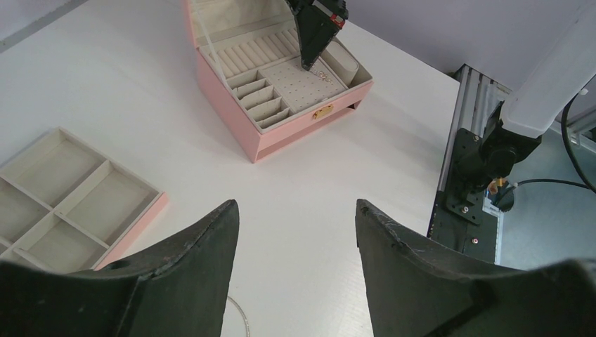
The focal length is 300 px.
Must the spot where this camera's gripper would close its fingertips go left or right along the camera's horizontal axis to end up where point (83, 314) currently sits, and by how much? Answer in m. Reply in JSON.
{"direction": "left", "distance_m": 0.032}

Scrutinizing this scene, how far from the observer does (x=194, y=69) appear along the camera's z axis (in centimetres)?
51.6

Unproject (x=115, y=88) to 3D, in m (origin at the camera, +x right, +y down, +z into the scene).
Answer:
(-0.284, -0.126, 0.463)

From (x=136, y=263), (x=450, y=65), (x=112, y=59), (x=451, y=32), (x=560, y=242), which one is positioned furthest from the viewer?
(x=450, y=65)

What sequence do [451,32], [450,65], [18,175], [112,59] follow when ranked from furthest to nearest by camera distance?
[450,65] → [451,32] → [112,59] → [18,175]

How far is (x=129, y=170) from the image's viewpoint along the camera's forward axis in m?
0.387

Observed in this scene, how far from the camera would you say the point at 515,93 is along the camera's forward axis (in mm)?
411

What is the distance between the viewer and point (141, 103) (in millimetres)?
462

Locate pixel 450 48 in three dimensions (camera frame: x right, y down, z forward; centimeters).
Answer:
(35.7, -28.5, 70.7)

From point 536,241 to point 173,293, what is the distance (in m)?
0.658

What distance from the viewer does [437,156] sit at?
1.868ft

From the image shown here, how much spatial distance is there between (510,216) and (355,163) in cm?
30.7

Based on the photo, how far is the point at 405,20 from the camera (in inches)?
27.54

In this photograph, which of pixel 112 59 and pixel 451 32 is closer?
pixel 112 59

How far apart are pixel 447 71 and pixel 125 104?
0.716m

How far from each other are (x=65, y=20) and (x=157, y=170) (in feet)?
1.058

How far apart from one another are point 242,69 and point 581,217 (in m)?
0.703

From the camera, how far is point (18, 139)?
39.4cm

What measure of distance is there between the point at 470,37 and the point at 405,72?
0.175 m

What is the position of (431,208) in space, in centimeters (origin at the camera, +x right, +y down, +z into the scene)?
(22.4, 6.7, 51.2)

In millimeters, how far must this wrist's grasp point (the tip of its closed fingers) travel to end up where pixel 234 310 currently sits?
281

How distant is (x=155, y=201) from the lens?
1.227 feet

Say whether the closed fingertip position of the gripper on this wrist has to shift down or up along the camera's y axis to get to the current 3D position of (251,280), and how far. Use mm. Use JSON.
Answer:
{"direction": "down", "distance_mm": 126}

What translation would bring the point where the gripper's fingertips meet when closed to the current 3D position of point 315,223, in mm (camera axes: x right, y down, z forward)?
(26, 62, 298)

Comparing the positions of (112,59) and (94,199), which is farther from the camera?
(112,59)

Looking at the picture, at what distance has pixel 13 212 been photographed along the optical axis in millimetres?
350

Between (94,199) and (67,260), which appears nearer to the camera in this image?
(67,260)
